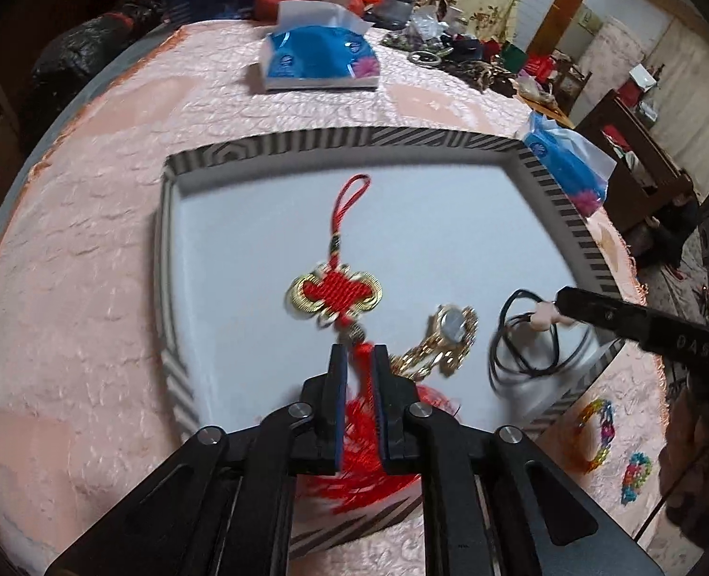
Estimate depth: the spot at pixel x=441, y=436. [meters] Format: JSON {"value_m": 0.067}
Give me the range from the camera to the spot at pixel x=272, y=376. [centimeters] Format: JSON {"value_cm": 14.1}
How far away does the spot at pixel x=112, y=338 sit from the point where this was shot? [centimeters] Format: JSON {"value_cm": 12.7}
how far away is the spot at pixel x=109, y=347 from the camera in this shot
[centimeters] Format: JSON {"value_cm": 12.5}
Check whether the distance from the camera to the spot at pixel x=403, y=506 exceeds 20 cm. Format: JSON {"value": false}
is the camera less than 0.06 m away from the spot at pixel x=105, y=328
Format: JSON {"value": false}
